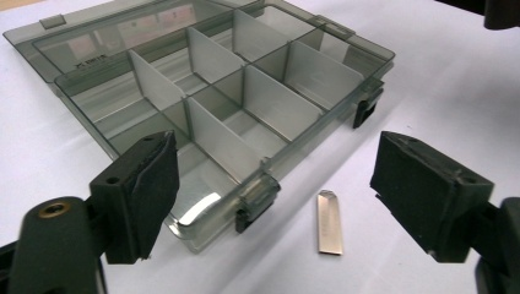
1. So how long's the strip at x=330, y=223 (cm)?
3.7 cm
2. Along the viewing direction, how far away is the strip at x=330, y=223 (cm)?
15.4 cm
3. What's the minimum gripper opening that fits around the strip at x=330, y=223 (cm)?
1.4 cm
